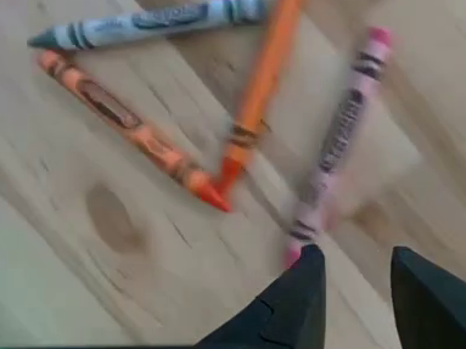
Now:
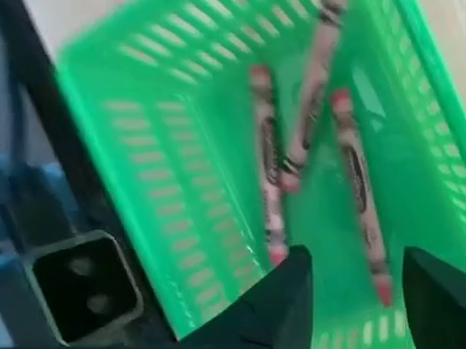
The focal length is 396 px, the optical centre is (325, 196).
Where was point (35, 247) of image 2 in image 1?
out of view
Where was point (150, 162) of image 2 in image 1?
out of view
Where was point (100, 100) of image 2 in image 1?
out of view
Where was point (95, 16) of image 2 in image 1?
out of view
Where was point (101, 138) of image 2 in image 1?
out of view
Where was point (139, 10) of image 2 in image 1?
out of view
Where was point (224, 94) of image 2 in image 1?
out of view
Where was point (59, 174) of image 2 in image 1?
out of view
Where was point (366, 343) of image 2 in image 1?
out of view
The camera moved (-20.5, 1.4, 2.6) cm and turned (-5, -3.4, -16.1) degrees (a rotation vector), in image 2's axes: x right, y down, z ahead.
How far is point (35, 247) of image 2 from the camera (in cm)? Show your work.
In image 1: out of view, so can't triangulate
Depth ≈ 16.3 cm
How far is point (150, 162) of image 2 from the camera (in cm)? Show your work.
In image 1: out of view, so can't triangulate
Depth ≈ 14.5 cm
